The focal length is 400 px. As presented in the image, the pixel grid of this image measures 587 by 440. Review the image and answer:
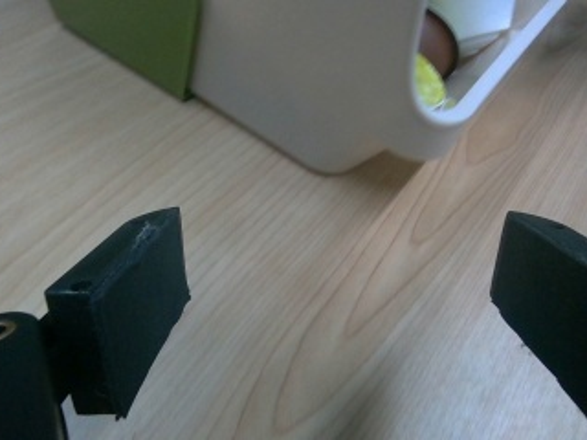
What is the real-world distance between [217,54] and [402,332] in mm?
138

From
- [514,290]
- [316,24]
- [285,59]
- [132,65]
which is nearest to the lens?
[514,290]

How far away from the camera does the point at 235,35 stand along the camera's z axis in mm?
158

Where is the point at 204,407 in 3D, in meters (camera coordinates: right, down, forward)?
(-0.028, 0.060, 0.128)

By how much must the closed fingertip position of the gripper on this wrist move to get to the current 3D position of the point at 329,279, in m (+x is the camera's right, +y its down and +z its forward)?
(0.002, 0.016, 0.042)

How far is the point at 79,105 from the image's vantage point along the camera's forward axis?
8.38 inches

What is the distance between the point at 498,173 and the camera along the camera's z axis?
0.620ft

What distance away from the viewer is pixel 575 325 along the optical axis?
63 millimetres

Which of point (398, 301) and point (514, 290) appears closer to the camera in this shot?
point (514, 290)

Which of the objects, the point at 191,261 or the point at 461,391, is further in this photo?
the point at 191,261

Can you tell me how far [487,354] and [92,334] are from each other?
0.422 ft

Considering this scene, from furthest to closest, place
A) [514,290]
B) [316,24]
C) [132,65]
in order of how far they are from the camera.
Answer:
[132,65]
[316,24]
[514,290]

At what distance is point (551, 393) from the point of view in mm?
131

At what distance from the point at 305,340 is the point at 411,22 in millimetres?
105

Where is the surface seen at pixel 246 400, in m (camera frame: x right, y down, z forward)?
(-0.015, 0.059, 0.129)

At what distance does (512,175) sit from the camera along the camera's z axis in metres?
0.188

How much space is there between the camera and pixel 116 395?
0.224 feet

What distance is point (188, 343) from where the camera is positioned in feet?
0.459

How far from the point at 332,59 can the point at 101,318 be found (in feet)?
0.350

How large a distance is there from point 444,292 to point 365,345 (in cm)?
3.9

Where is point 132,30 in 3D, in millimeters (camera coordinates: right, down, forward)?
(-80, -94, 199)

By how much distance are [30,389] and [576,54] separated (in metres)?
0.321

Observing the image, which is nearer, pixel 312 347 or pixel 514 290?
pixel 514 290

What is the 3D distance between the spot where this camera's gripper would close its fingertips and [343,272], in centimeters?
4.6

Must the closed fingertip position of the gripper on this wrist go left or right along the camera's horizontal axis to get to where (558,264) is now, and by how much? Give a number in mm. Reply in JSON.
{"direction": "right", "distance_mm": 32}

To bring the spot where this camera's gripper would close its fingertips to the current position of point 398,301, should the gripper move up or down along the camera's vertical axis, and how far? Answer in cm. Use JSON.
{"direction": "down", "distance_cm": 2.3}

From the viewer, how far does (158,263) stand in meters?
0.085
